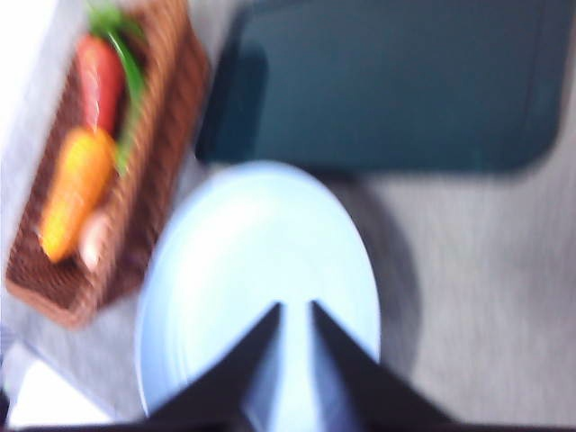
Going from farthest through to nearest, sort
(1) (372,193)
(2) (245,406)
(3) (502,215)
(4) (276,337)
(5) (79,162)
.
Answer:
(5) (79,162) → (1) (372,193) → (3) (502,215) → (4) (276,337) → (2) (245,406)

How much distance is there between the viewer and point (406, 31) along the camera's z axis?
0.240 meters

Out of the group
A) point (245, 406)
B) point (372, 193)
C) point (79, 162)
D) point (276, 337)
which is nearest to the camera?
point (245, 406)

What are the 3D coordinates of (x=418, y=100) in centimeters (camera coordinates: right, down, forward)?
(6.7, -6.3, 22.5)

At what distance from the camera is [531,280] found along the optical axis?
177mm

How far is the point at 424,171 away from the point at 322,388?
5.89 inches

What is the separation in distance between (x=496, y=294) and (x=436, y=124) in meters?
0.091

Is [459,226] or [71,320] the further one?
[71,320]

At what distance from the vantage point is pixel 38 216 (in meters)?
0.403

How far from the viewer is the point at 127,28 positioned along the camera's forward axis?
0.391 meters

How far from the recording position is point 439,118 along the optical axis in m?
0.215

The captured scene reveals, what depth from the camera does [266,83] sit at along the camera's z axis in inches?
12.14

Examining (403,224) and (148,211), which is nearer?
(403,224)

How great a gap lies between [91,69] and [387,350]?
35.8 cm

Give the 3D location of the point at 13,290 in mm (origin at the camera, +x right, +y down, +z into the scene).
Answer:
(-254, 68, 368)

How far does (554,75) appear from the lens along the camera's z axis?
0.183 metres

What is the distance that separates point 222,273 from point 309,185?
0.323 feet

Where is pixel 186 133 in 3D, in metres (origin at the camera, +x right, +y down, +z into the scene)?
(-0.095, -0.071, 0.353)

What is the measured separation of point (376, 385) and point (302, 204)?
186 mm

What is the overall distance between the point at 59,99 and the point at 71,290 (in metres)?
0.196

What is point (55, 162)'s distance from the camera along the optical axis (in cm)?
41.0

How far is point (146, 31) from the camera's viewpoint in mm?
390

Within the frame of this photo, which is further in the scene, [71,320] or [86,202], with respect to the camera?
[86,202]
